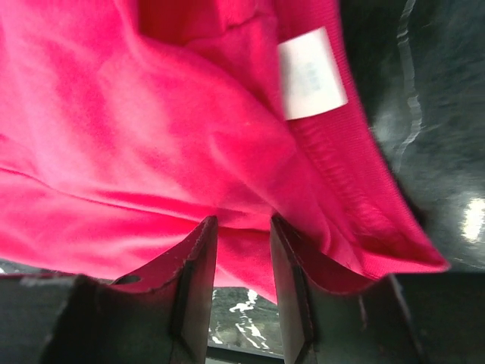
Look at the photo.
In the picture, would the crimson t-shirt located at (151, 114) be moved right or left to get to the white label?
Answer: right
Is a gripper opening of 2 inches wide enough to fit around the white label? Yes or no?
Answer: yes
